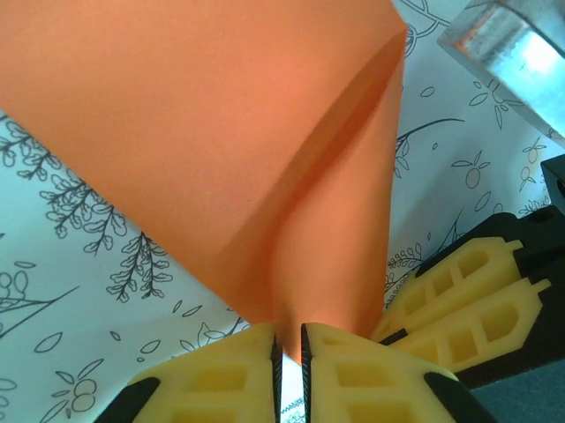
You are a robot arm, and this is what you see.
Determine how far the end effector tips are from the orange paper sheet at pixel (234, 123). 2.4 in
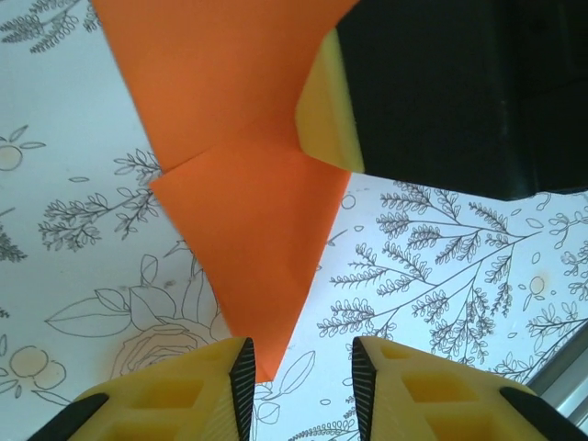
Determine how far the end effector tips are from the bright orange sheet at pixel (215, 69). 4.0 in
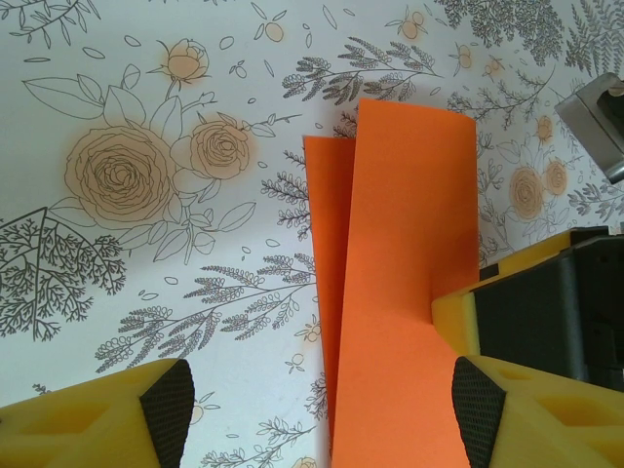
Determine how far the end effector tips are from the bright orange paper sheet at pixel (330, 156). 5.0 in
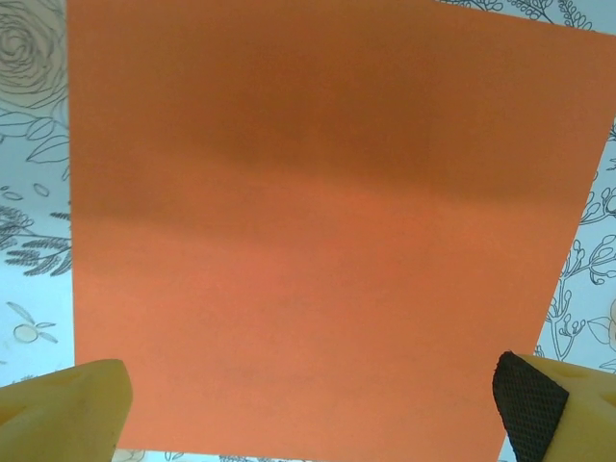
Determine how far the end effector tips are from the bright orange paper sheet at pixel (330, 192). 2.6 in
